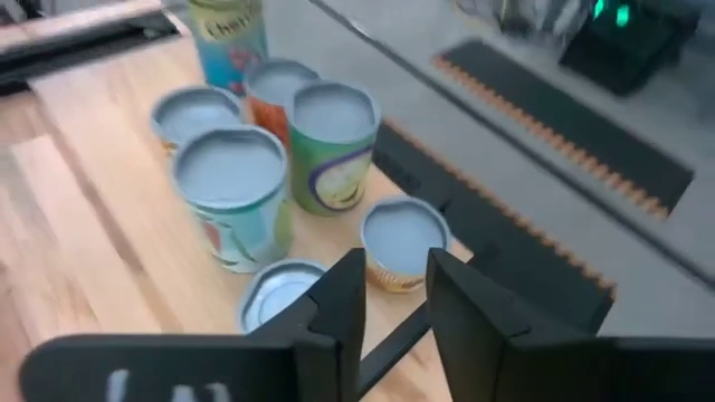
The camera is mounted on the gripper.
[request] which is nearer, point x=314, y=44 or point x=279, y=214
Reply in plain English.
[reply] Looking at point x=314, y=44 and point x=279, y=214, the camera sits closer to point x=279, y=214.
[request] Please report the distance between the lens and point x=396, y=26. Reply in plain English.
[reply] Point x=396, y=26 has a depth from the camera of 2.33m.
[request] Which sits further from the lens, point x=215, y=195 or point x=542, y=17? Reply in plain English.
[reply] Looking at point x=542, y=17 and point x=215, y=195, the one further back is point x=542, y=17.
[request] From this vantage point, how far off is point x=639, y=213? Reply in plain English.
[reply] The distance between the lens and point x=639, y=213 is 1.57m.
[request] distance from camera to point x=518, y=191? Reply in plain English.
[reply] The z-distance from the camera to point x=518, y=191 is 1.59m.
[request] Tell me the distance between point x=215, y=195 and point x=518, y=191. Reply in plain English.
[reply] A string stretched from point x=215, y=195 to point x=518, y=191 would measure 1.58m.
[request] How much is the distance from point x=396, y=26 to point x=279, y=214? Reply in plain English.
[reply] In the real scene, point x=396, y=26 and point x=279, y=214 are separated by 2.41m, point to point.
